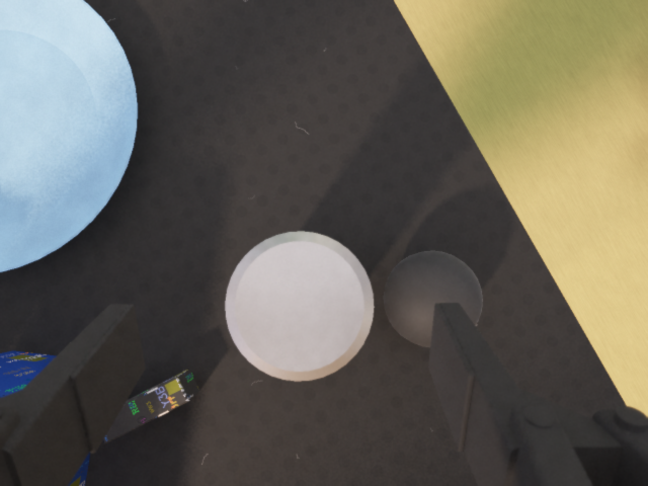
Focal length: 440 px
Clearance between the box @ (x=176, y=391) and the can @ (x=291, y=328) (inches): 2.3
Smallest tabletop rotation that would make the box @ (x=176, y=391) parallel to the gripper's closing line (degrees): 26
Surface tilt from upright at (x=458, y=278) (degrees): 60
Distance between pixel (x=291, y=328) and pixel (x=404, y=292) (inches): 4.1
